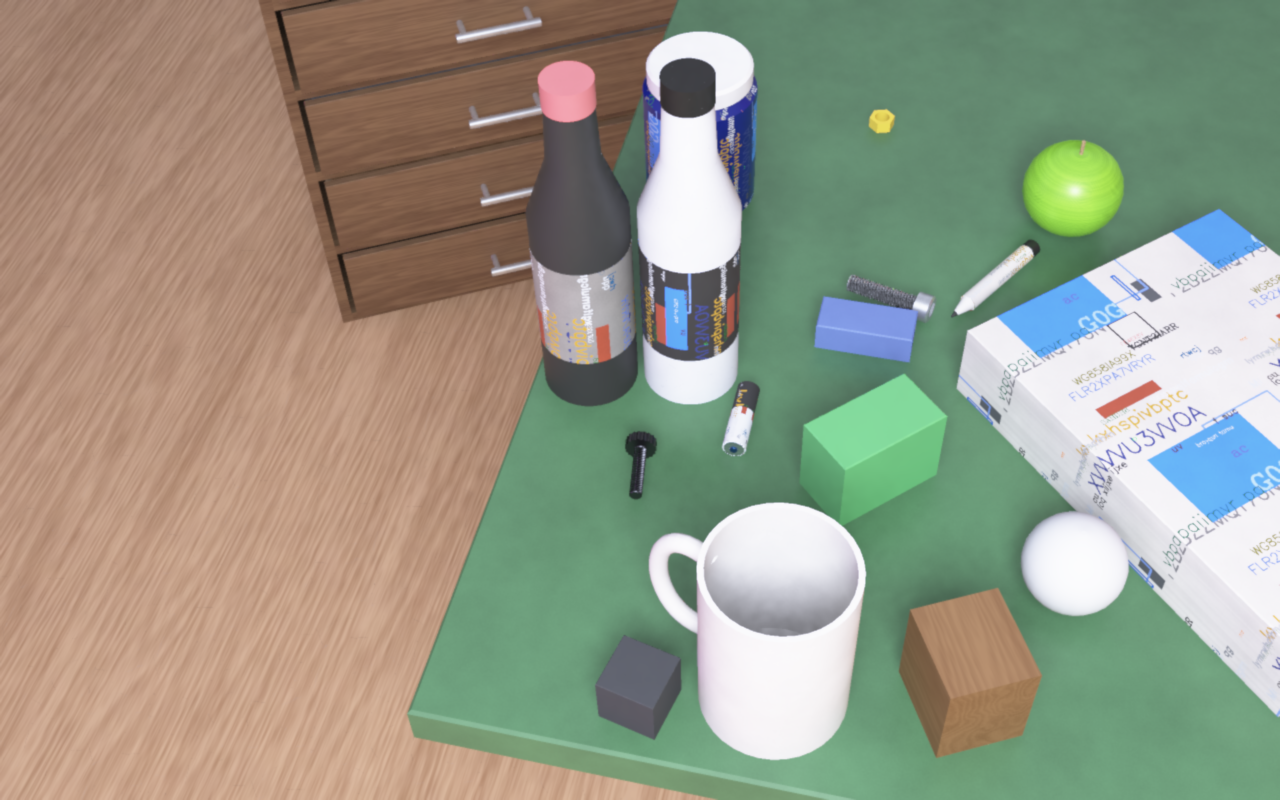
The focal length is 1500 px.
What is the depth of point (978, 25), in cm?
119.6
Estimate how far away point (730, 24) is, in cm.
120.7
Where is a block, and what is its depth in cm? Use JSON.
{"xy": [968, 672], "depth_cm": 74.5}
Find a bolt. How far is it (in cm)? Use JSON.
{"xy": [639, 453], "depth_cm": 90.5}
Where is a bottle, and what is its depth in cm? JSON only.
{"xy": [689, 246], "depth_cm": 84.4}
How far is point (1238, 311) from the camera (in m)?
0.908
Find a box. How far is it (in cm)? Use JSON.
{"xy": [866, 329], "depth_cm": 95.4}
